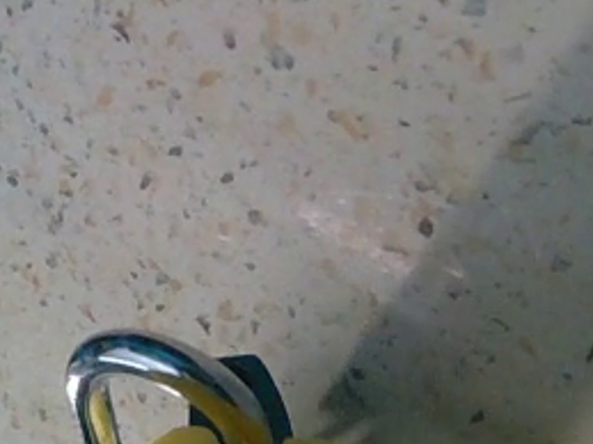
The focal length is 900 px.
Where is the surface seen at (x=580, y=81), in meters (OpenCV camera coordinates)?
(0.027, -0.014, 0.088)

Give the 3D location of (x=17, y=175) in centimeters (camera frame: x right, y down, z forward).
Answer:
(-4.8, -0.8, 15.1)

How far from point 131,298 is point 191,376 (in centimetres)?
4.3

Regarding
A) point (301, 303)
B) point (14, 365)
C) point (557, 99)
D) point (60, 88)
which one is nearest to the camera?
point (557, 99)

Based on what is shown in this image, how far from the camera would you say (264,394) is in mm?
109

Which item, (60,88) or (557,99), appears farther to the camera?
(60,88)

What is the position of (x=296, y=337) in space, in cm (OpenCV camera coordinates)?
(0.0, 1.5, 11.8)

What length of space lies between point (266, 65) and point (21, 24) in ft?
0.170

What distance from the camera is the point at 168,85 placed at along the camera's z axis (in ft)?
0.404

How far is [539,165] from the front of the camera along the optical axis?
92mm

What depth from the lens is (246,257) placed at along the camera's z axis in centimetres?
12.1

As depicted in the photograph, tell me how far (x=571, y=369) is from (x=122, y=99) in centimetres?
7.2

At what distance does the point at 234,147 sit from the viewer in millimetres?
118

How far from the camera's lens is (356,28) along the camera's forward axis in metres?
0.102

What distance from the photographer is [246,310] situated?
0.402ft

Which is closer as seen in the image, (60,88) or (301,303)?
(301,303)

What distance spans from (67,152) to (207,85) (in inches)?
1.33

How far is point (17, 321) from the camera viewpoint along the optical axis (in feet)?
0.524

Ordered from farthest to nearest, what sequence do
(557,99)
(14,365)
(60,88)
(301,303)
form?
1. (14,365)
2. (60,88)
3. (301,303)
4. (557,99)

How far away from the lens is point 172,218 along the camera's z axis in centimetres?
12.8

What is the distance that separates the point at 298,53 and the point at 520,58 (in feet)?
0.093
